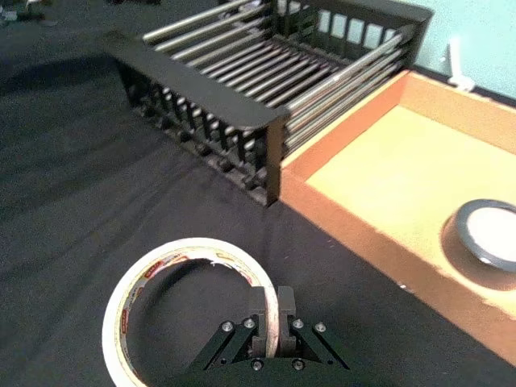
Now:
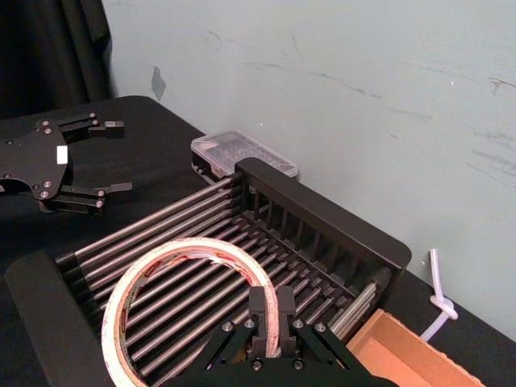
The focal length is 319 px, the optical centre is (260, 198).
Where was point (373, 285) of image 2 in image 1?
[398, 35]
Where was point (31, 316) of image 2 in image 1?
[125, 57]
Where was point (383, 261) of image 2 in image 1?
[405, 20]
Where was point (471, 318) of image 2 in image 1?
[485, 91]
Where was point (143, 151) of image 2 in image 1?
[170, 12]
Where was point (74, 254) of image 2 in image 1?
[141, 39]
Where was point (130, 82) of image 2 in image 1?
out of view
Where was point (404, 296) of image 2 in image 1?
hidden
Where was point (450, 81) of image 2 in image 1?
out of view
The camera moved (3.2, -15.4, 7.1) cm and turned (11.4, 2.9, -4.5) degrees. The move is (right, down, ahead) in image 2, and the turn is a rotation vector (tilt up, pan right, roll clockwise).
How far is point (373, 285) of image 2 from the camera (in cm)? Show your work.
Same point in image 1: (398, 35)
Lens distortion: small
Corrected for the turn = (398, 35) rotated by (-11.4, -2.9, 4.5) degrees = (379, 120)
Parallax in y = 120 - 285 = -165 px
Pixels from centre = 120 - 198 = -78 px
Depth = (focal length * move down - pixels from centre * move ahead) / parallax = (319 * (-15.4) - (-78) * 7.1) / (-165) = (-4912.6 - (-553.8)) / (-165) = -4358.8 / (-165) = 26.4 cm
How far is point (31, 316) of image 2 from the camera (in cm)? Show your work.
Same point in image 1: (125, 57)
Lens distortion: small
Corrected for the turn = (125, 57) rotated by (-11.4, -2.9, 4.5) degrees = (124, 115)
Parallax in y = 115 - 316 = -201 px
Pixels from centre = 115 - 198 = -83 px
Depth = (focal length * move down - pixels from centre * move ahead) / parallax = (319 * (-15.4) - (-83) * 7.1) / (-201) = (-4912.6 - (-589.3)) / (-201) = -4323.3 / (-201) = 21.5 cm
